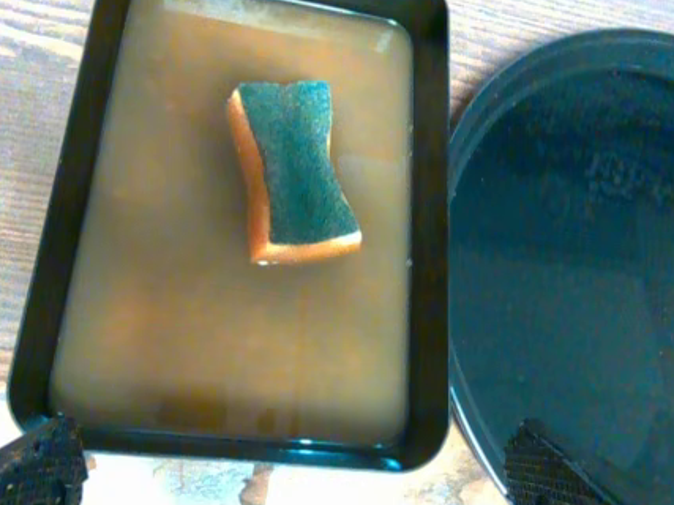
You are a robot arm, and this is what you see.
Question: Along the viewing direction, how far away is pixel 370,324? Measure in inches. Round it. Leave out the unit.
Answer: 11

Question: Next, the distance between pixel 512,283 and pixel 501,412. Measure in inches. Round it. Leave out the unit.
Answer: 3

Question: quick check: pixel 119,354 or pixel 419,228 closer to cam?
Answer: pixel 119,354

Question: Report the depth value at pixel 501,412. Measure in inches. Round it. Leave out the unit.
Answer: 11

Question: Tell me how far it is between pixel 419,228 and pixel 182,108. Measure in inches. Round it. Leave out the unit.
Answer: 6

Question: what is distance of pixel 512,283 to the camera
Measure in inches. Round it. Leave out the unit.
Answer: 12

